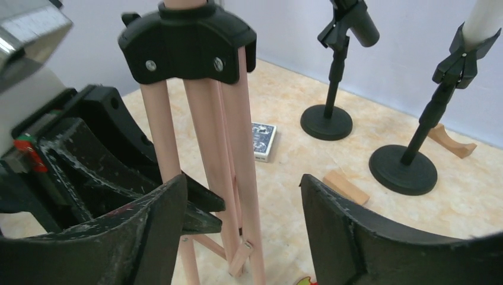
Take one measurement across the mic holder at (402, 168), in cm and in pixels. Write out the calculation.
Real size ≈ 24.2 cm
Edges: (394, 190), (461, 33)
Size in pixels = sqrt((461 - 394)^2 + (190 - 33)^2) = 171 px
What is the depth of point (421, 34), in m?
0.507
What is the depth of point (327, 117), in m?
0.545
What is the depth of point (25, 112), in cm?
13.3
